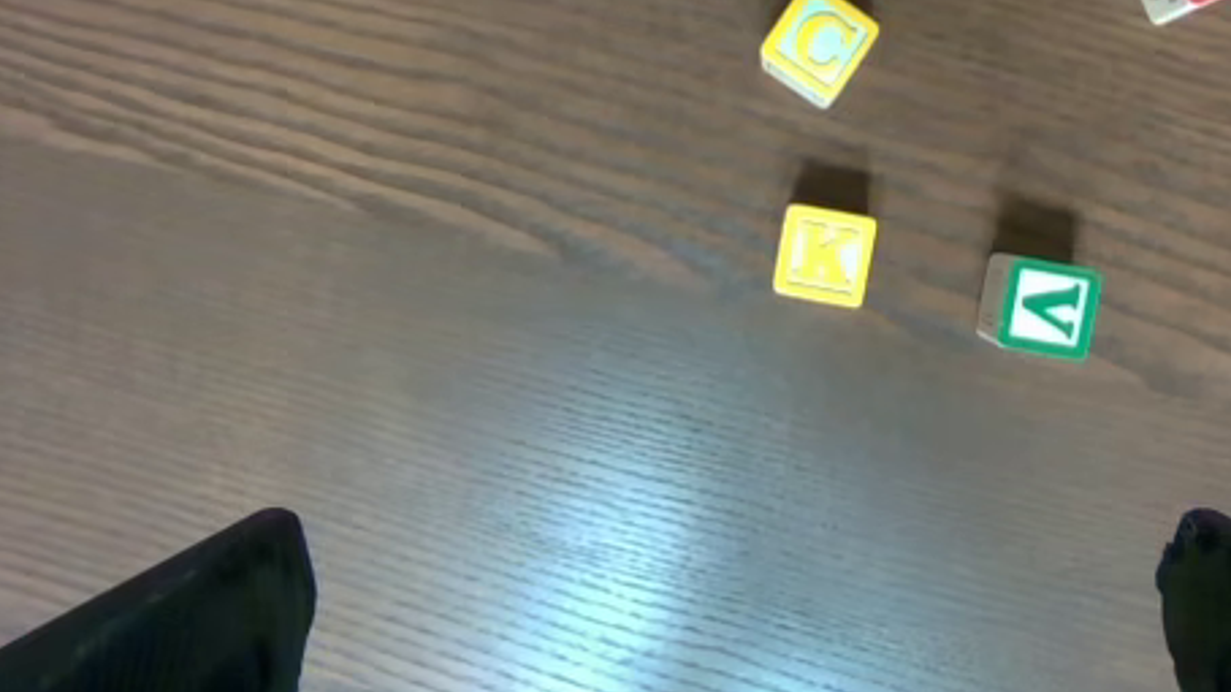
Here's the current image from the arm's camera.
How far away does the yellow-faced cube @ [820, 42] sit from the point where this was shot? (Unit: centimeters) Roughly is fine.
Depth: 29 cm.
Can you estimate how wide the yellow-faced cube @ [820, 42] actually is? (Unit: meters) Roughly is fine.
That'd be about 0.03 m.
